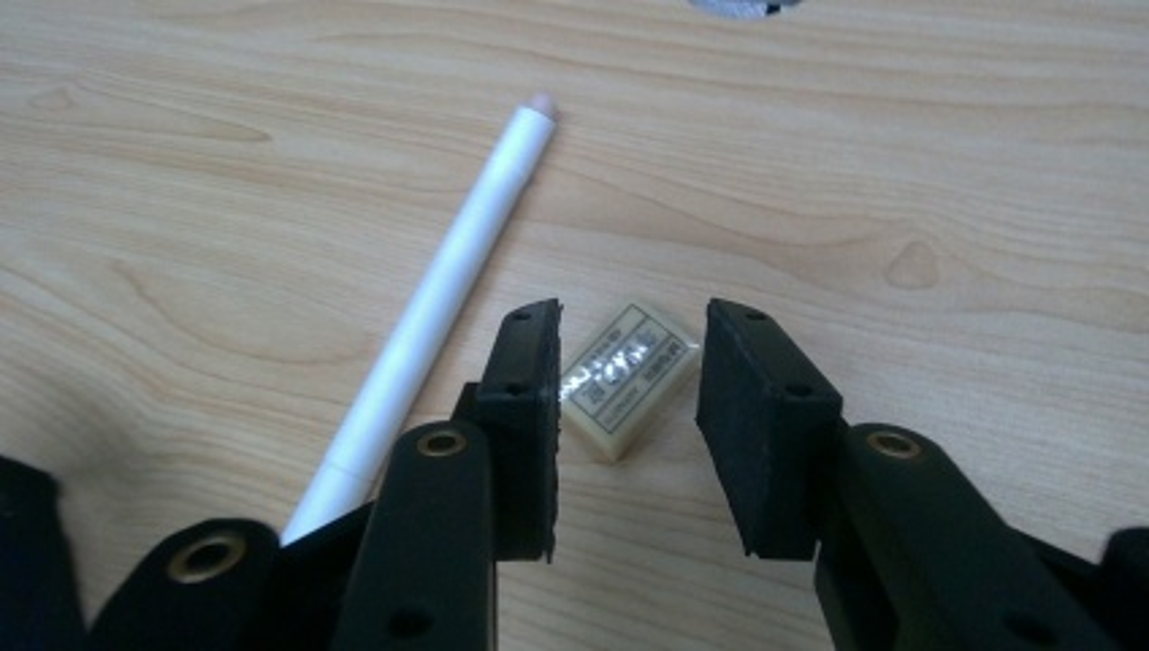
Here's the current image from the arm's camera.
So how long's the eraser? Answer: 33mm
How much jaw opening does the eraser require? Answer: 20mm
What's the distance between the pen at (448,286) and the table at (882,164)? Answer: 123mm
